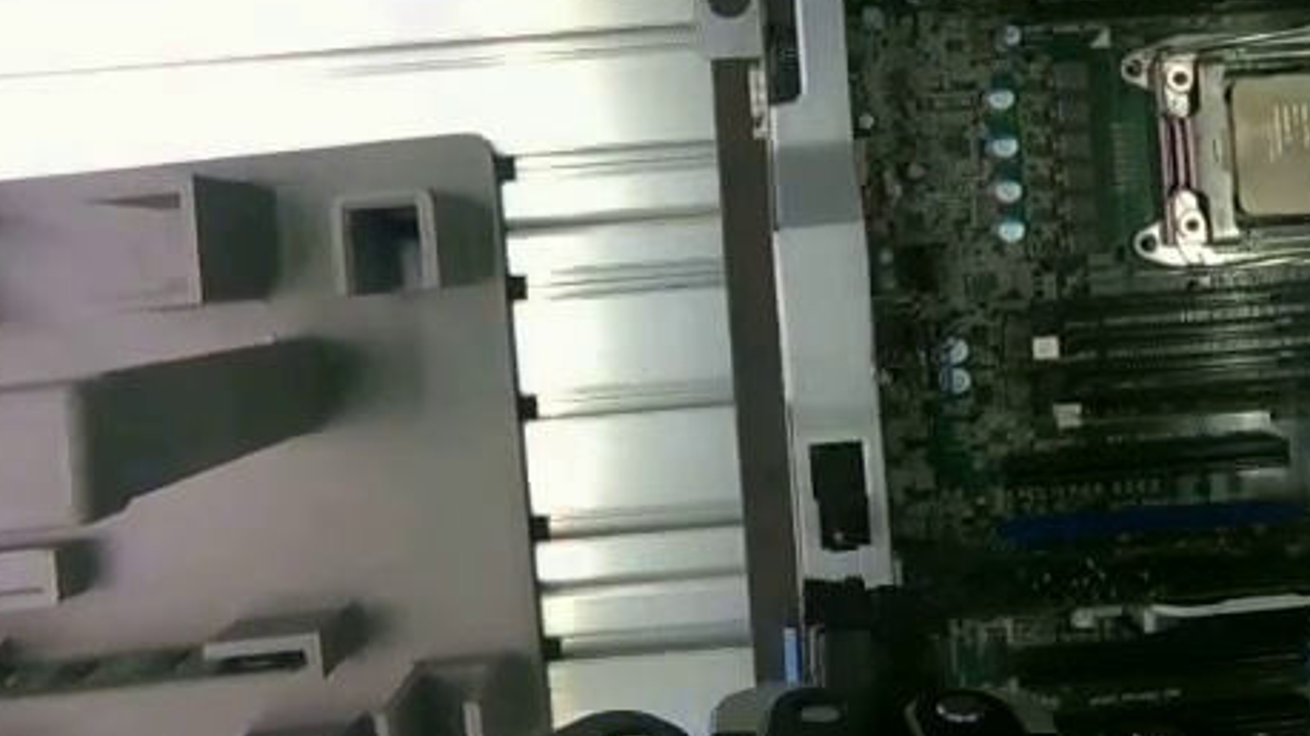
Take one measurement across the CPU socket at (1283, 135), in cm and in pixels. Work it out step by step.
Actual size ≈ 7.3 cm
Endpoints: (1275, 31), (1293, 262)
Size in the image = √((1293 − 1275)² + (262 − 31)²) = 232 px
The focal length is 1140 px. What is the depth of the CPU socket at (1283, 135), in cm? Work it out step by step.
Depth = focal length × actual size / size in the image = 1140 × 7.3 / 232 = 35.9 cm
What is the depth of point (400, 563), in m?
0.363
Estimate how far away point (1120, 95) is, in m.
0.360
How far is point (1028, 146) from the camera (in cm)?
35.8
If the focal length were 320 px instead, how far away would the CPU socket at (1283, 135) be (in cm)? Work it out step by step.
Depth = focal length × actual size / size in the image = 320 × 7.3 / 232 = 10.1 cm
